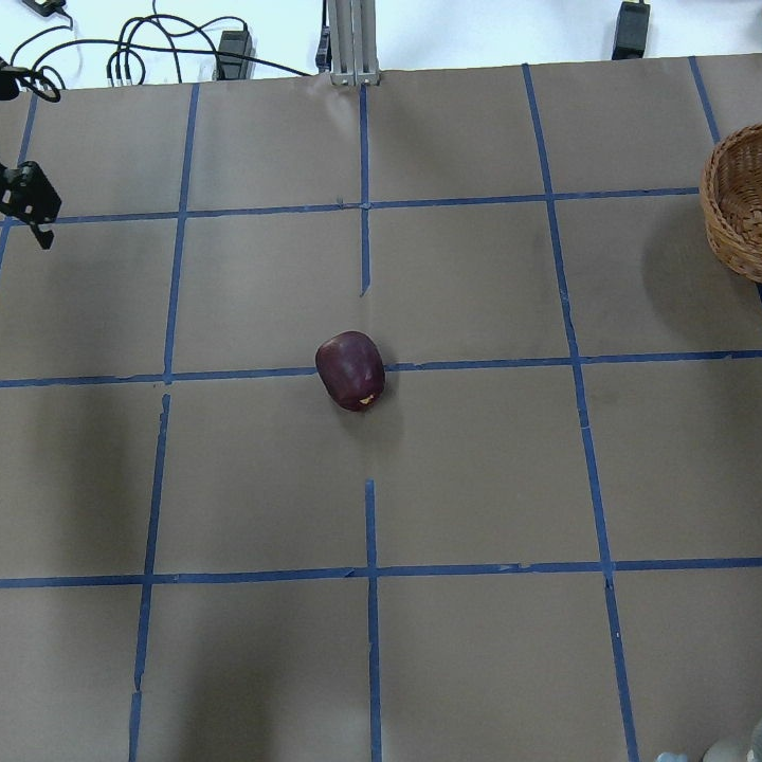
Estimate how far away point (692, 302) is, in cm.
89.9
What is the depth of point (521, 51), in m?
1.180
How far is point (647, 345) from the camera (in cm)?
87.3
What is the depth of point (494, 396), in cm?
86.2
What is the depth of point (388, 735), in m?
0.718
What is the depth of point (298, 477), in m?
0.833
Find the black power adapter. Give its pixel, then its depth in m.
(630, 37), 1.152 m
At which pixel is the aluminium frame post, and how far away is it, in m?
(351, 23), 0.972 m
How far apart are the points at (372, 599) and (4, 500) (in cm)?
43.0
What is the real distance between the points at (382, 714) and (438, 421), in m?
0.316
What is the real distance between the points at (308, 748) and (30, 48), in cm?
117.3
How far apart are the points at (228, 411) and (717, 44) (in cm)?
95.1
